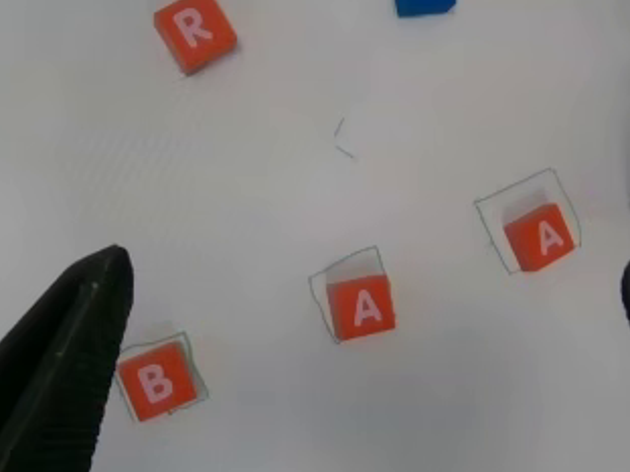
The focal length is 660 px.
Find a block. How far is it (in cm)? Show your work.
Location: (193, 25)
Opposite edges: (178, 1), (213, 60)
Size in the image = sqrt((213 - 178)**2 + (60 - 1)**2) = 69 px
Actual size ~ 3.2 cm
Depth = focal length * actual size / size in the image = 660 * 3.2 / 69 = 30.6 cm
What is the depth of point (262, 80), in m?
0.340
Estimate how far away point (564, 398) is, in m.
0.392
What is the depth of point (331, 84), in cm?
35.0
